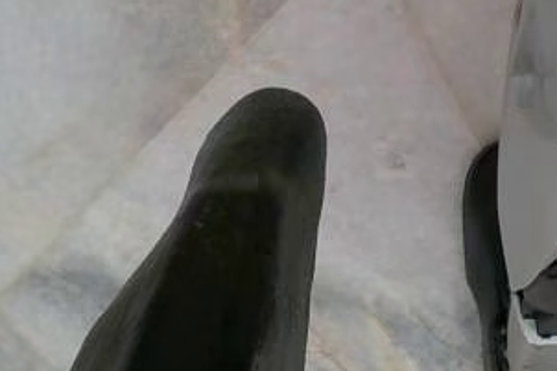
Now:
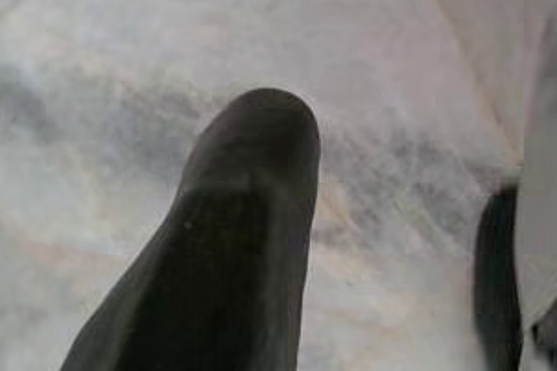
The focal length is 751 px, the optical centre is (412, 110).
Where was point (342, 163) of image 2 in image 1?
[411, 336]
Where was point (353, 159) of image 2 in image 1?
[421, 331]
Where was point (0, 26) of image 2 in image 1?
[82, 218]
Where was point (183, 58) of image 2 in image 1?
hidden
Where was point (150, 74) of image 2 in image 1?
hidden
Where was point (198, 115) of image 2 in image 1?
hidden
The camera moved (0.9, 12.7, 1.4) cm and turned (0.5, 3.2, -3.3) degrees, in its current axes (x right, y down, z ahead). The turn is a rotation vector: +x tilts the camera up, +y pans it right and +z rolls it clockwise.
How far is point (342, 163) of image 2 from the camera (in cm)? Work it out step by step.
Match in image 1: (411, 336)
Lens distortion: small
With the camera's turn undone = (411, 336) rotated by (-0.5, -3.2, 3.3) degrees = (356, 342)
Parallax in y = 342 − 163 = 179 px
Pixels from centre = 342 − 110 = 232 px
Depth = (focal length × move down − pixels from centre × move ahead) ÷ parallax = (751 × 12.7 − 232 × 1.4) ÷ 179 = (9537.7 − 324.8) ÷ 179 = 9212.9 ÷ 179 = 51.5 cm
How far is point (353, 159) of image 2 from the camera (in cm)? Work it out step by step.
Match in image 1: (421, 331)
Lens distortion: small
With the camera's turn undone = (421, 331) rotated by (-0.5, -3.2, 3.3) degrees = (366, 337)
Parallax in y = 337 − 159 = 178 px
Pixels from centre = 337 − 110 = 227 px
Depth = (focal length × move down − pixels from centre × move ahead) ÷ parallax = (751 × 12.7 − 227 × 1.4) ÷ 178 = (9537.7 − 317.8) ÷ 178 = 9219.9 ÷ 178 = 51.8 cm
